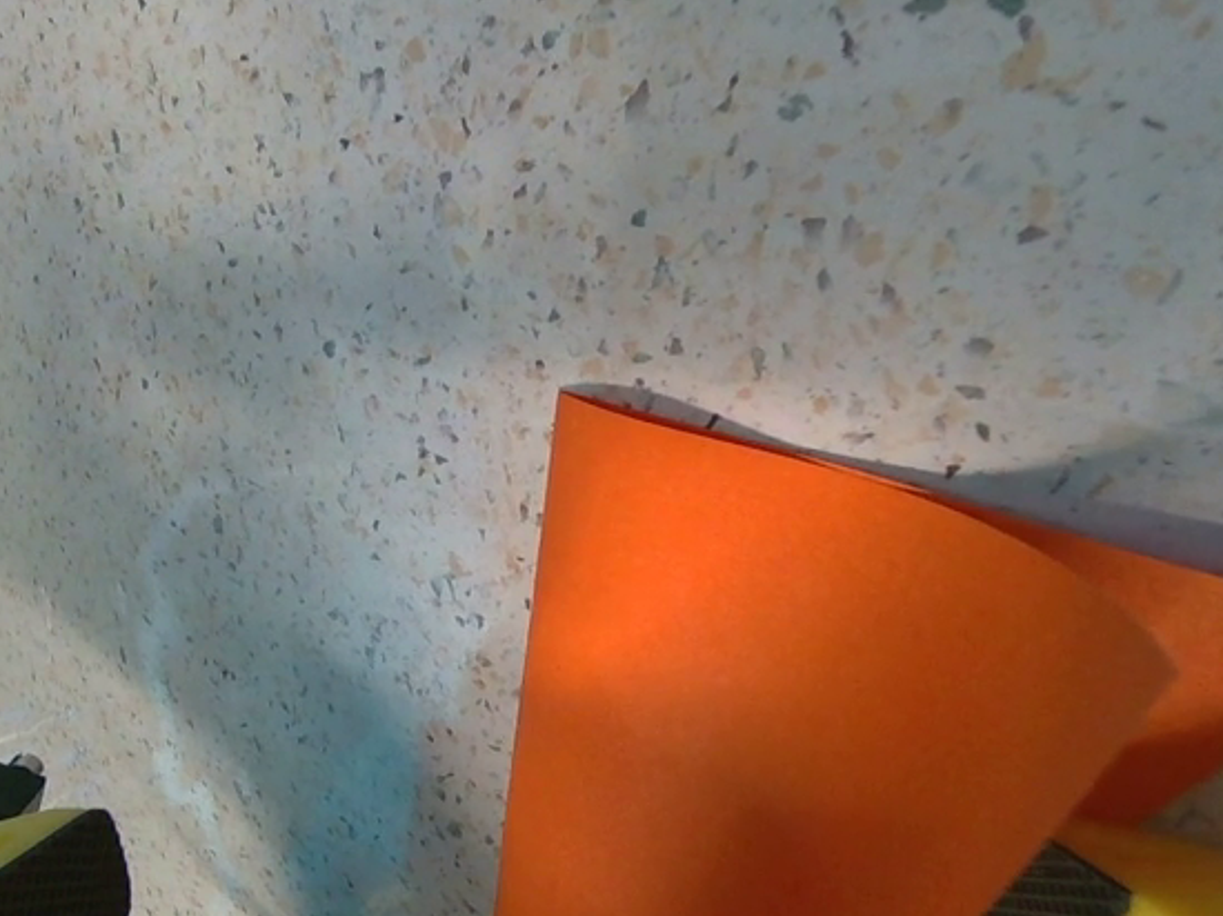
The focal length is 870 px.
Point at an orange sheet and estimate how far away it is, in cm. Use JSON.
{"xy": [823, 692], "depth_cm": 9.9}
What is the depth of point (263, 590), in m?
0.188
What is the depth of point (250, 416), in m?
0.174
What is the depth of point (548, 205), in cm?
11.3
